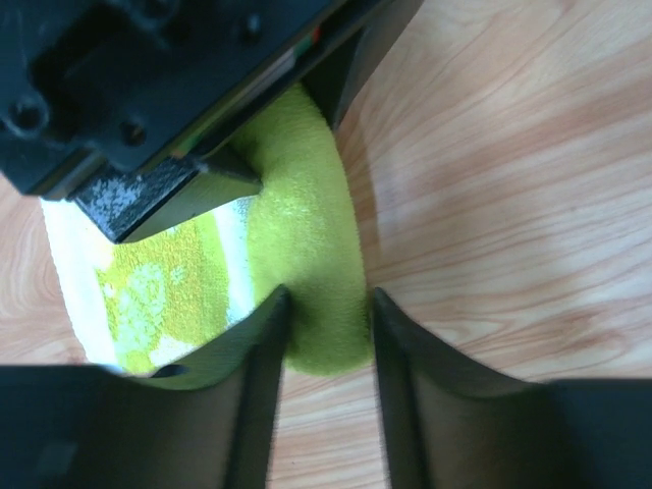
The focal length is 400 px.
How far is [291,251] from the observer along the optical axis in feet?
0.45

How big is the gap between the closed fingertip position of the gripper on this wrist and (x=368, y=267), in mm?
19

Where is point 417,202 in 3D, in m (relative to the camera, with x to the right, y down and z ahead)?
(0.029, -0.016, 0.139)

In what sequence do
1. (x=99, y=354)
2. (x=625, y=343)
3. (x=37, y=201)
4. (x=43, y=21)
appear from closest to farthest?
(x=43, y=21) → (x=625, y=343) → (x=99, y=354) → (x=37, y=201)

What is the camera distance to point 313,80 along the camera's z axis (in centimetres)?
11.5

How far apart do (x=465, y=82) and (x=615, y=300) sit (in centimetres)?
8.3

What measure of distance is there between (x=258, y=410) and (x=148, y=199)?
5.2 centimetres

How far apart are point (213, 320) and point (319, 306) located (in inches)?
2.06

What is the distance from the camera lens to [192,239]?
16.2cm

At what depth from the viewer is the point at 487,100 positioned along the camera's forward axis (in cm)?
12.5

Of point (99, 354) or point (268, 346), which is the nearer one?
point (268, 346)

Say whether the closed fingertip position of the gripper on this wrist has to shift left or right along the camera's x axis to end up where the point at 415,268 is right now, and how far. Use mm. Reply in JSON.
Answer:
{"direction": "right", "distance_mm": 31}

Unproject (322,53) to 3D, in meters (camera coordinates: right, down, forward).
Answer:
(-0.002, -0.031, 0.063)

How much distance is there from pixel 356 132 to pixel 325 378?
0.327ft

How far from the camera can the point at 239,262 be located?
0.15 metres

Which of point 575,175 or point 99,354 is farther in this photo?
point 99,354

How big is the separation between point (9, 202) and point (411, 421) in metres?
0.25

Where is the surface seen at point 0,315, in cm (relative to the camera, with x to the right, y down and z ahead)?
(-20.7, 4.2, 24.4)

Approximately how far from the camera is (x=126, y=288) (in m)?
0.18

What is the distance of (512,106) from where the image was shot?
12.3 centimetres

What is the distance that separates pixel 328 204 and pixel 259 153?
1.13 inches

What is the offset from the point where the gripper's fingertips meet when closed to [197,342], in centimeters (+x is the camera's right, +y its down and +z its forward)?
(-5.5, 1.9, 1.6)

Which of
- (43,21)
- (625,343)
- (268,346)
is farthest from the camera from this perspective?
(625,343)

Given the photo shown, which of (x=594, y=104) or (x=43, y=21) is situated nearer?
(x=43, y=21)

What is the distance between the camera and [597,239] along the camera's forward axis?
121 mm

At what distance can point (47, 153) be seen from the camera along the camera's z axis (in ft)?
0.17

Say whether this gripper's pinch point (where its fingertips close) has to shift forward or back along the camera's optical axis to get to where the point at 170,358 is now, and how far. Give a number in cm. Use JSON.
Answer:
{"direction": "forward", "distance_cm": 2.1}
